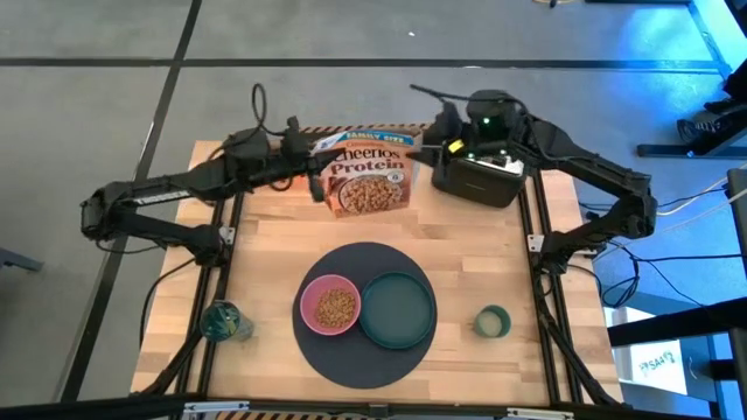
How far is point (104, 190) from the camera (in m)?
0.683
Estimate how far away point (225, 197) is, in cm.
71.3
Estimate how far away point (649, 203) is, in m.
0.680
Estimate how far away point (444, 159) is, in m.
0.708
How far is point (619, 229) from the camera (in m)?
0.705
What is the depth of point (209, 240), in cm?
90.9
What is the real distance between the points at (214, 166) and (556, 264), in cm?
81.5
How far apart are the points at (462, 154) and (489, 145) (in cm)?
5.3
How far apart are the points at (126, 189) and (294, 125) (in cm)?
32.8
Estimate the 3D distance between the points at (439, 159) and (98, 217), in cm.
65.3
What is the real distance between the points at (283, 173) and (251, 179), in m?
0.060
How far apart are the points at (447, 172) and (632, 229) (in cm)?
35.2
